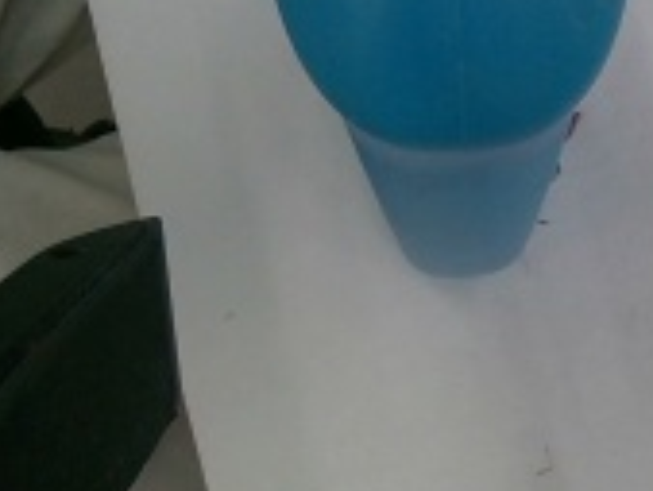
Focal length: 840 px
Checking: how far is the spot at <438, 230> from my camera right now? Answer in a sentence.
The camera is separated from the spot at <438, 230> by 187 mm.

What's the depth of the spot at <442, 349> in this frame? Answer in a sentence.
The range from the camera to the spot at <442, 349> is 266 mm.

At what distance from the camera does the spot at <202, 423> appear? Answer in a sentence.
Along the camera's viewing axis, the spot at <202, 423> is 276 mm out.

